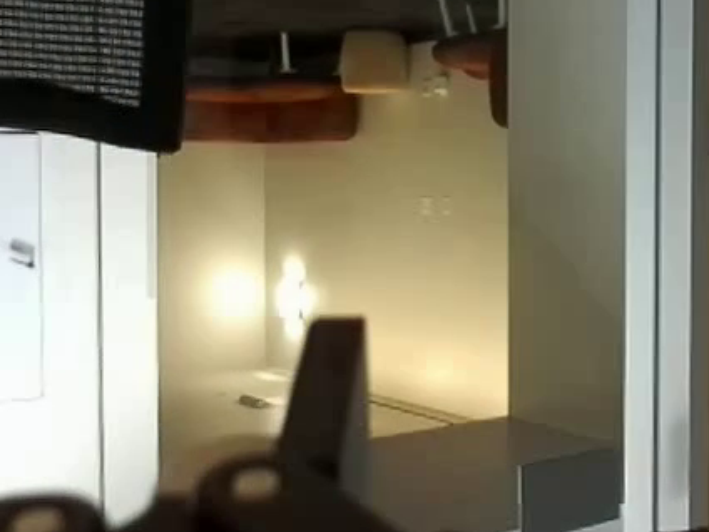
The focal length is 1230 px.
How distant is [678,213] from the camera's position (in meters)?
1.99

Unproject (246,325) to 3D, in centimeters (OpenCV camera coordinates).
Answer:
(-53.3, 29.7, 626.6)

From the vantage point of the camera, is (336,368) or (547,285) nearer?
(336,368)

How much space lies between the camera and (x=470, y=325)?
584.3 cm

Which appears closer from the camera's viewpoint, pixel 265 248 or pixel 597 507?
pixel 597 507

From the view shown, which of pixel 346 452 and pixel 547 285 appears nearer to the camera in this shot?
pixel 346 452

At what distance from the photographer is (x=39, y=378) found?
3.13 meters

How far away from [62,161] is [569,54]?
2.71m

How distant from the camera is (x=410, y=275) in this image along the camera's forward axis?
239.72 inches

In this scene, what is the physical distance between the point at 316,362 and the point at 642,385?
6.520ft

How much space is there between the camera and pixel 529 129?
5.35m

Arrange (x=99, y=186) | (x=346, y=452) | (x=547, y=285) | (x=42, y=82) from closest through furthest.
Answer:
(x=346, y=452) < (x=42, y=82) < (x=99, y=186) < (x=547, y=285)

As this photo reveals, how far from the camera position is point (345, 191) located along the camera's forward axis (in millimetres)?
6412

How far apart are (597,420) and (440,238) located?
1.29 m

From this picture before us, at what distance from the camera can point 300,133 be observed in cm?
649.2

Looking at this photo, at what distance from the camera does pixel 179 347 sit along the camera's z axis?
19.884 feet

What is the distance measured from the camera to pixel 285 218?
6.70 metres

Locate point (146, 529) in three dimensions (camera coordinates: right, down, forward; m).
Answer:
(-0.020, 0.025, 0.120)

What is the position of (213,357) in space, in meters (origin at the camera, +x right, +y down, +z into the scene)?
(-0.686, 0.447, 6.151)

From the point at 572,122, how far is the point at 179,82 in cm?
441.6

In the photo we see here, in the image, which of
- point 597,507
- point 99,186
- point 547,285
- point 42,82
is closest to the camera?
point 42,82

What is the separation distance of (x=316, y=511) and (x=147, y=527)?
0.057ft
